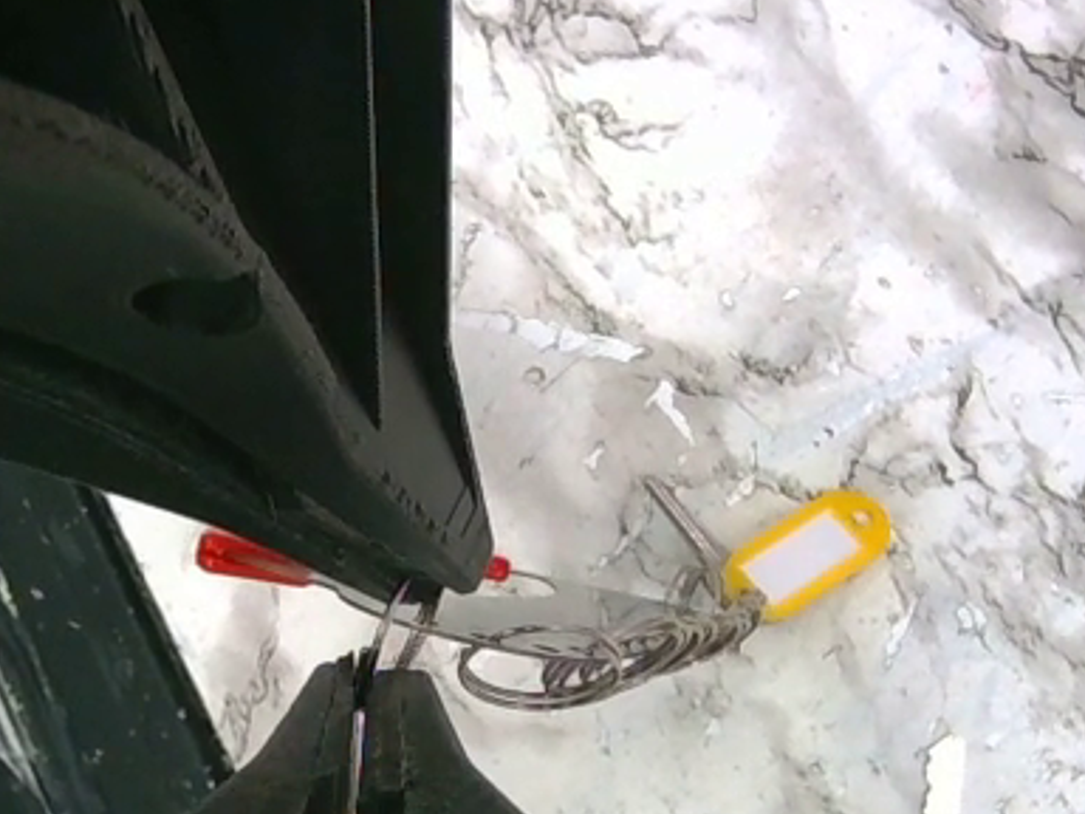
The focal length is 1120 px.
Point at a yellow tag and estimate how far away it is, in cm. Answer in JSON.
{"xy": [840, 535], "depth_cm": 29.8}
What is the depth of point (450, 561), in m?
0.140
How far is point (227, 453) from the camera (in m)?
0.110
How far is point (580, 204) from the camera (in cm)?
32.6
